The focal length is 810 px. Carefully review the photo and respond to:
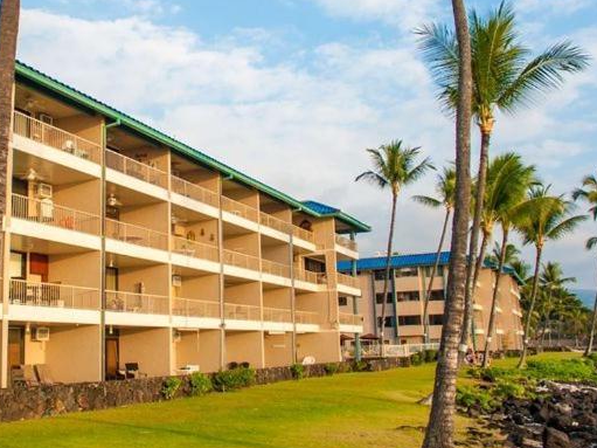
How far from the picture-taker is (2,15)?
10.1 meters

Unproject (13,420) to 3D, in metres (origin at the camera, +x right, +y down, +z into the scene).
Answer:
(-7.88, 5.43, 22.06)

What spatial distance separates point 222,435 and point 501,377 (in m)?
27.5

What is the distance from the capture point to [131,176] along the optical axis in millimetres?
33386

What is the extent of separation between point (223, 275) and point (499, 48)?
19797mm

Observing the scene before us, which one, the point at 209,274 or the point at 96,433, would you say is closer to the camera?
the point at 96,433

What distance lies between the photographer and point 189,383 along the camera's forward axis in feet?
105

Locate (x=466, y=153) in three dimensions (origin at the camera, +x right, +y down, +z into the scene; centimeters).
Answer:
(332, -143, 1667)

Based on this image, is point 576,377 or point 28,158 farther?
point 576,377

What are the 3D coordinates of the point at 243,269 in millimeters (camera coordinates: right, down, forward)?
(-2951, 2378, 42981)

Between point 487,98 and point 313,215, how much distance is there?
3082 centimetres

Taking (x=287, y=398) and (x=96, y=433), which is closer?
(x=96, y=433)

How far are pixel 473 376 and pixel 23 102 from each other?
2731 cm

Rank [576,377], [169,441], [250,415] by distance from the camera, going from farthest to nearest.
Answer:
[576,377] > [250,415] > [169,441]

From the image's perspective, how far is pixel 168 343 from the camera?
34965mm

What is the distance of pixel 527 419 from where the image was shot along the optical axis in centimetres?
2945

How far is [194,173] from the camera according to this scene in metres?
42.3

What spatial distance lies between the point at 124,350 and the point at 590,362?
45.6 m

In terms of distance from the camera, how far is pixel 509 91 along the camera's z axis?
26161mm

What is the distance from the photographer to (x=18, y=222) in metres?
25.9

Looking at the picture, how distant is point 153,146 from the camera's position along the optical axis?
3649cm

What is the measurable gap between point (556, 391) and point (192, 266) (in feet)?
61.5

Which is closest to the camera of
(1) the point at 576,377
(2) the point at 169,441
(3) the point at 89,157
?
(2) the point at 169,441
